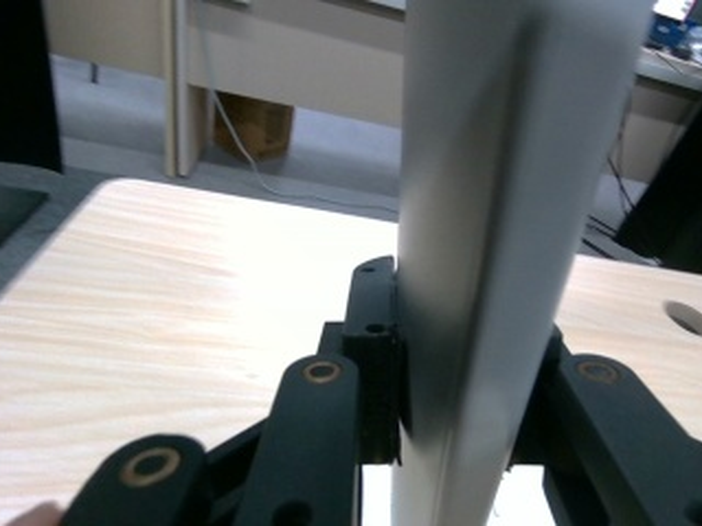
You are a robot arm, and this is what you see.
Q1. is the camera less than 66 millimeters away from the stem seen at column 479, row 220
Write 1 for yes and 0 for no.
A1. 1

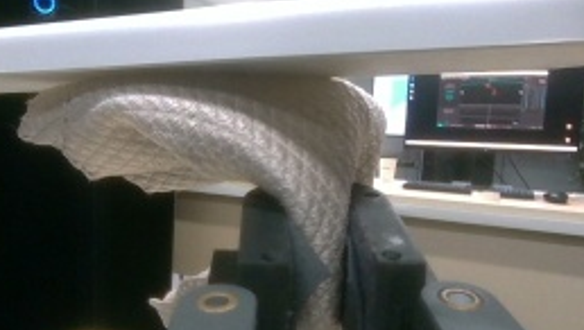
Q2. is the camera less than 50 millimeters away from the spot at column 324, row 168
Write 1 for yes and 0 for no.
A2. 0

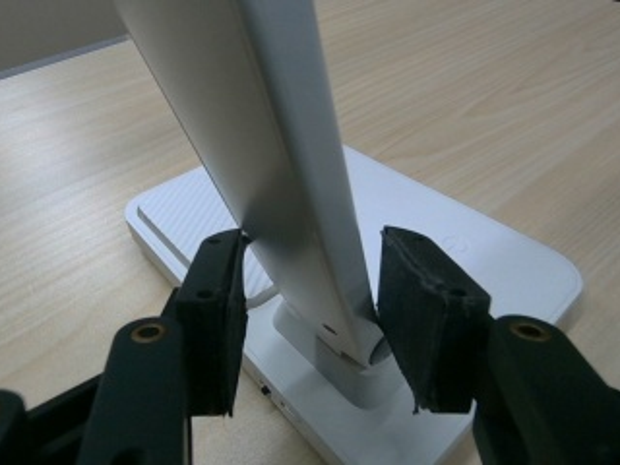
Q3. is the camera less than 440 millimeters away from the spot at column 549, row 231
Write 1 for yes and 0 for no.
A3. 1

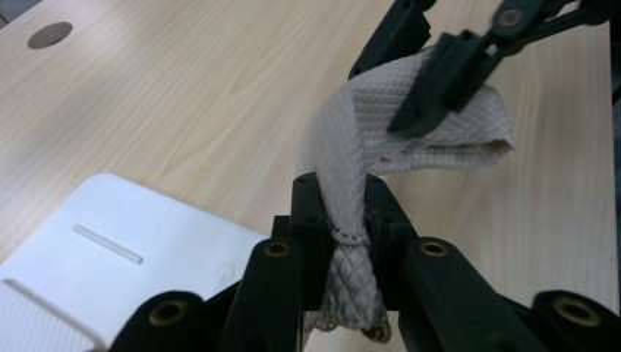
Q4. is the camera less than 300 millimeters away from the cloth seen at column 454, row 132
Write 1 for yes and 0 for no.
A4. 1

